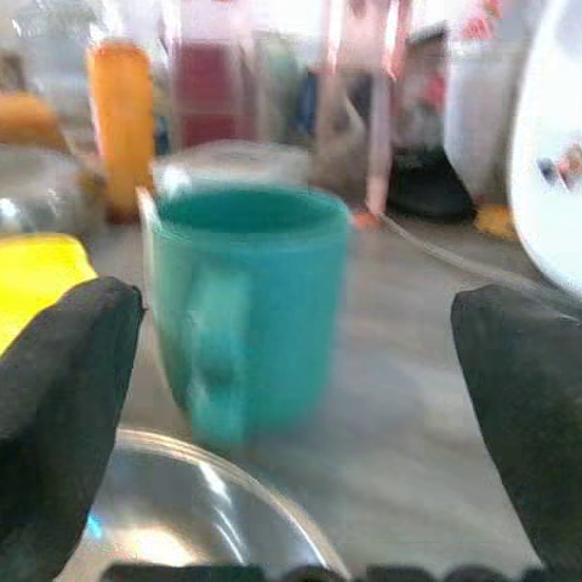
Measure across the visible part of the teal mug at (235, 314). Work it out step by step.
True size ≈ 6.5 cm
Edges: (154, 314), (336, 314)
Apparent size = 336 - 154 = 182 px
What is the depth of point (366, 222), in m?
0.45
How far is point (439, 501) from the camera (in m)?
0.17
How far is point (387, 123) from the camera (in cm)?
44.5
